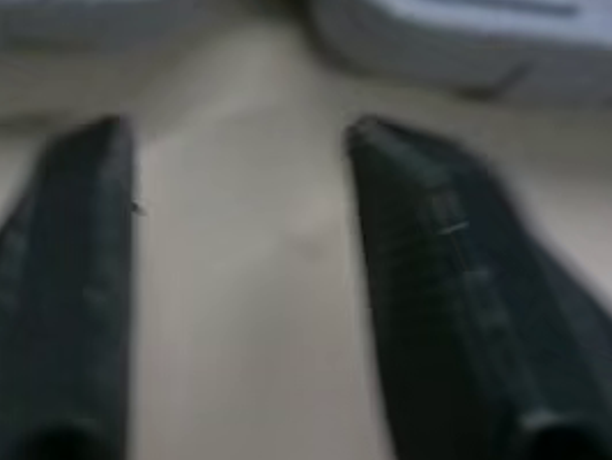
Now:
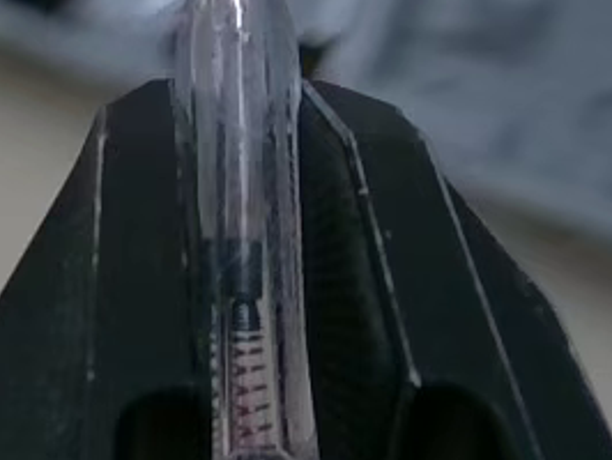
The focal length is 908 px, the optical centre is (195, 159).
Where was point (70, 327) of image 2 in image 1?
on the gripper
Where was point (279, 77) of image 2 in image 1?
moved
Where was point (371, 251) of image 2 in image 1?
on the gripper
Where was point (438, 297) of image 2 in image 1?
on the gripper
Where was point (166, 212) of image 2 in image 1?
on the gripper
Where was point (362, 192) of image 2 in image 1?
on the gripper
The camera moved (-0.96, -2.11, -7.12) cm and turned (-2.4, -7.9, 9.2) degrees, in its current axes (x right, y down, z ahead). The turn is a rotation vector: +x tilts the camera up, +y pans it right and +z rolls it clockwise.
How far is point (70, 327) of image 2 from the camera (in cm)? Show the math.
In image 1: it moves with the camera, so can't triangulate
Estimated depth ≈ 6.2 cm
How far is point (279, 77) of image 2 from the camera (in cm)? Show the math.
In image 1: it moved, so can't triangulate
Estimated depth ≈ 9.3 cm
